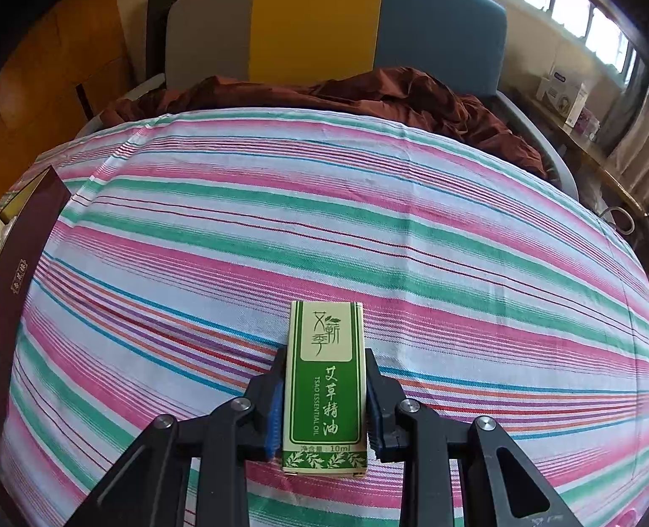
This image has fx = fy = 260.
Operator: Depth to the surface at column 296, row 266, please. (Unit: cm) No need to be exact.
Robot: ~15 cm
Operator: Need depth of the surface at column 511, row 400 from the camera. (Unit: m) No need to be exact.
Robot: ~0.11 m
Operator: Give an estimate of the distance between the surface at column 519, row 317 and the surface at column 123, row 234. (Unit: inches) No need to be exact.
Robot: ~12 in
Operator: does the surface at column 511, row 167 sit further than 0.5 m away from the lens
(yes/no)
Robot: no
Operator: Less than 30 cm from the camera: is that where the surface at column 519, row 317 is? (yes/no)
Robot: yes
